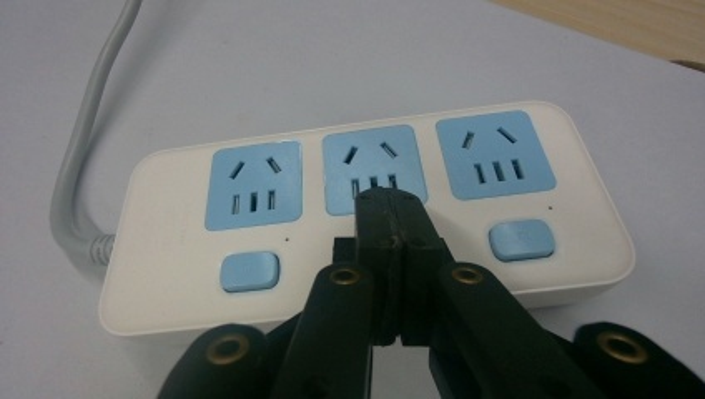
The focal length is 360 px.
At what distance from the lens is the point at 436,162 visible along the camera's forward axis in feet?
0.410

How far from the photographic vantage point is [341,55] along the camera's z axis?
199mm

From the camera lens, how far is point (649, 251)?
0.131m

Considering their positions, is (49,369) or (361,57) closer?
(49,369)

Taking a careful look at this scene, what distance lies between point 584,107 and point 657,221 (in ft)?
0.196

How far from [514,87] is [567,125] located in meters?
0.056

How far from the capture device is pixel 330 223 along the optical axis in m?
0.118

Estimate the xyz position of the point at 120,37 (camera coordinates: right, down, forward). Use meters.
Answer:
(-0.128, -0.090, 0.199)

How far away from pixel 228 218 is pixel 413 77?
11.9 cm

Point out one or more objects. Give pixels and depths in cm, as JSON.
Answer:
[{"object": "glossy rounded white strip", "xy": [318, 238], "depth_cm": 11.6}]

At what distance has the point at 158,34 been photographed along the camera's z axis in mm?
228

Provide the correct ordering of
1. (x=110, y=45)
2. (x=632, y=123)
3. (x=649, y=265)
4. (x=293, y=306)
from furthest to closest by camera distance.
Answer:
(x=110, y=45) > (x=632, y=123) > (x=649, y=265) > (x=293, y=306)

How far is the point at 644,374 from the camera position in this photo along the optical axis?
0.169 ft

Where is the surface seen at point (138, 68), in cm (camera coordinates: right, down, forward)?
(-12.6, -7.7, 21.3)

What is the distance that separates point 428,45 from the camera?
196mm

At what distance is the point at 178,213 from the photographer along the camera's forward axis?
126mm

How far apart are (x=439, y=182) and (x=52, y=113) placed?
218mm

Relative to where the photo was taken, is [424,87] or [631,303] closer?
[631,303]
